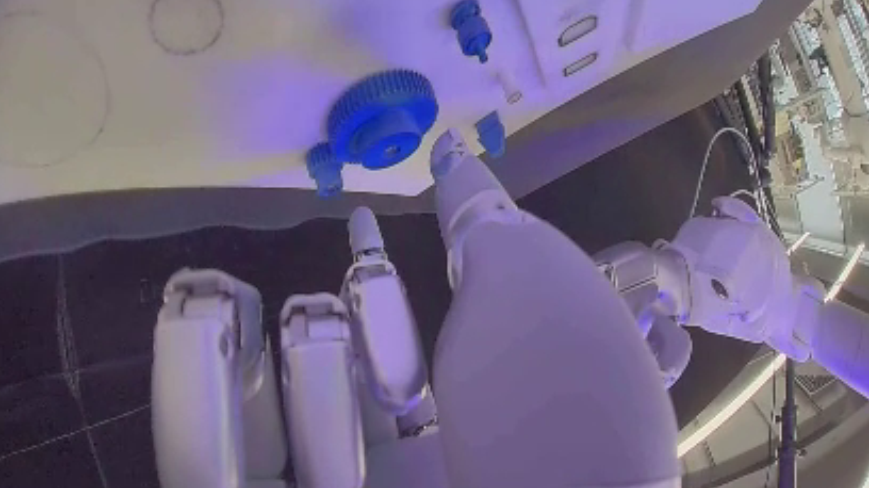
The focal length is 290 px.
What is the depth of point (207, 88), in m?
0.07
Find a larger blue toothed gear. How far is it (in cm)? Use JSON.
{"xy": [382, 116], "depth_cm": 12.8}
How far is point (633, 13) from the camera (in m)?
0.12
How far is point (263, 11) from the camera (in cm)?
6.5
